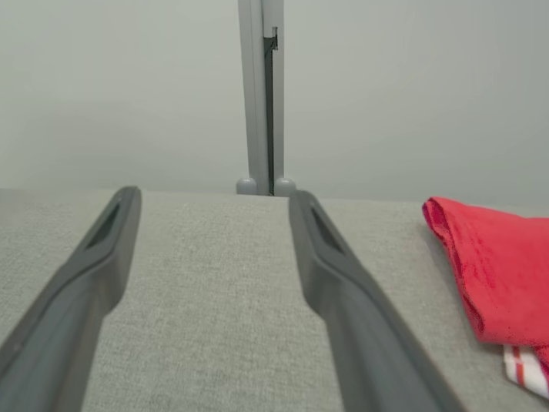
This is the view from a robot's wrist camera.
The picture puts the spot at (366, 166) at a depth of 65.6 centimetres.
By my estimate, the spot at (128, 242) is 8.8 centimetres from the camera.
The distance from the camera to the spot at (193, 136) is 65.9 centimetres.
